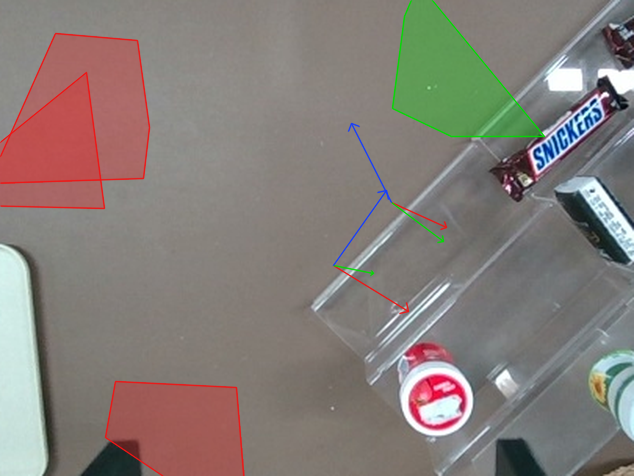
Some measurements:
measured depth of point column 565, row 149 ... 51.0 cm
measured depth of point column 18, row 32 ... 61.0 cm
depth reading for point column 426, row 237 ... 60.5 cm
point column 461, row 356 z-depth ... 60.1 cm
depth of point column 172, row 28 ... 60.2 cm
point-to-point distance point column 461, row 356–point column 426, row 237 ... 12.2 cm
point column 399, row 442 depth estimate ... 62.4 cm
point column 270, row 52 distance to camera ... 59.8 cm
